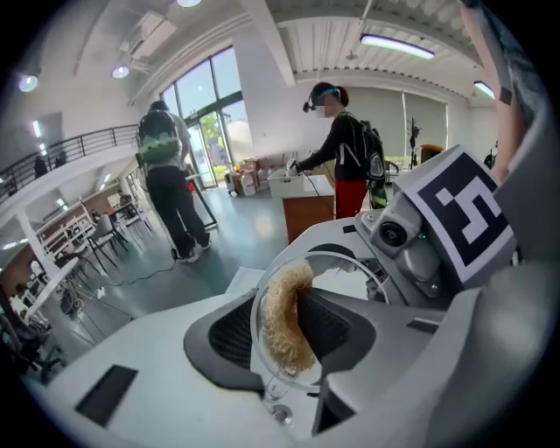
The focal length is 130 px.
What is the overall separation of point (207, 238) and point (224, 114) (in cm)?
395.7

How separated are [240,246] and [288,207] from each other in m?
0.68

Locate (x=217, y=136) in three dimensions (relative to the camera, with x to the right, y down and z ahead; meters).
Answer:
(-1.870, -2.698, 3.570)

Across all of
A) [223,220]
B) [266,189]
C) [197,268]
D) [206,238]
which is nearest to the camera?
[197,268]

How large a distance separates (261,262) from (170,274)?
3.125 ft

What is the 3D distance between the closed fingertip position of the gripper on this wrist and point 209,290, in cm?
107.3

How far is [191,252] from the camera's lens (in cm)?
121.8

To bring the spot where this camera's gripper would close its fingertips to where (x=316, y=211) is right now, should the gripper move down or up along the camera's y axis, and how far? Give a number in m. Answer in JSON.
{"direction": "up", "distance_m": 0.136}

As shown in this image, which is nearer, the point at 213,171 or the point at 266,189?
the point at 266,189

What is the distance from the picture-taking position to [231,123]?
3304 mm

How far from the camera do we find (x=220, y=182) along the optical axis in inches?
172.93

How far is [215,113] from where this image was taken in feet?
10.39

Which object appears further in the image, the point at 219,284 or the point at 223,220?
the point at 223,220

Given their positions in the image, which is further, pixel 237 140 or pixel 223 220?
pixel 237 140

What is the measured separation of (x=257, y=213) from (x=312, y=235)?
6.303 ft

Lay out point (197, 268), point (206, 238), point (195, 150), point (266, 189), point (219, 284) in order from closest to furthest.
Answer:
1. point (219, 284)
2. point (197, 268)
3. point (206, 238)
4. point (266, 189)
5. point (195, 150)

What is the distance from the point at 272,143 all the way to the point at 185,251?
3.19m

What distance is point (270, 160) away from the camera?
3.13 metres

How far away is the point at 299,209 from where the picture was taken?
3.406 ft

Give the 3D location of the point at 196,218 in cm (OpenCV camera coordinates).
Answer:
(-78.4, -3.5, 118.2)

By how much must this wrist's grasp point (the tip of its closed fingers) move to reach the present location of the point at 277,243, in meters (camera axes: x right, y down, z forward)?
(0.005, 0.167, 1.210)

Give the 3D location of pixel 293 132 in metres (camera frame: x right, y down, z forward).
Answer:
(0.426, -2.235, 2.925)

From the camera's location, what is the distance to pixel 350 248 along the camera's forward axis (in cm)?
9.4

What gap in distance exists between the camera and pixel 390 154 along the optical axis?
9.030 ft

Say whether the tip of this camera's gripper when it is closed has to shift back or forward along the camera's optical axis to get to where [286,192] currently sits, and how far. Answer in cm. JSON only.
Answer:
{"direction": "forward", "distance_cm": 80.2}

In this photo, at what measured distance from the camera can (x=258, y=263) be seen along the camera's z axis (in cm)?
111.3

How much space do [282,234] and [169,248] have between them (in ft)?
4.97
